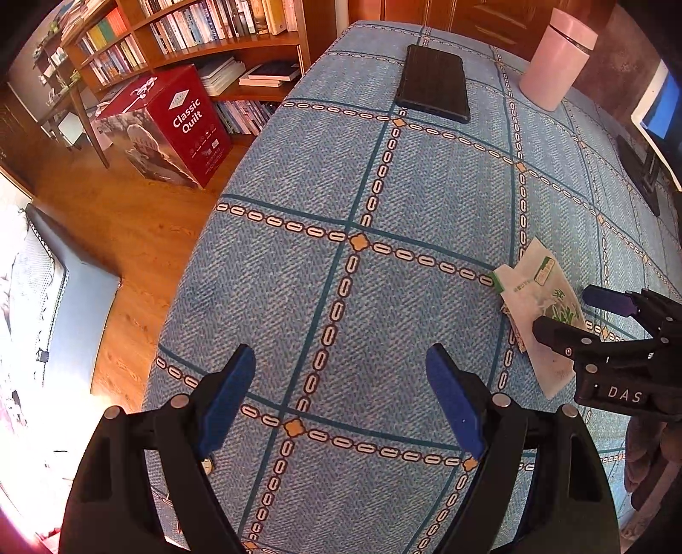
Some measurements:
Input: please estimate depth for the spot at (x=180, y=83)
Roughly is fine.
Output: 25 inches, roughly.
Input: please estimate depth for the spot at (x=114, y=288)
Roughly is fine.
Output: 35 inches, roughly.
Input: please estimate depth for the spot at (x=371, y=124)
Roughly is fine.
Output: 8 inches, roughly.
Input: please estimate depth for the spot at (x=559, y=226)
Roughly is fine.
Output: 7 inches, roughly.
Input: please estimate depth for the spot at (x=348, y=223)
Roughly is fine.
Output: 7 inches, roughly.
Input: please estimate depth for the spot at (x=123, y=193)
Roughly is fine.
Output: 44 inches, roughly.
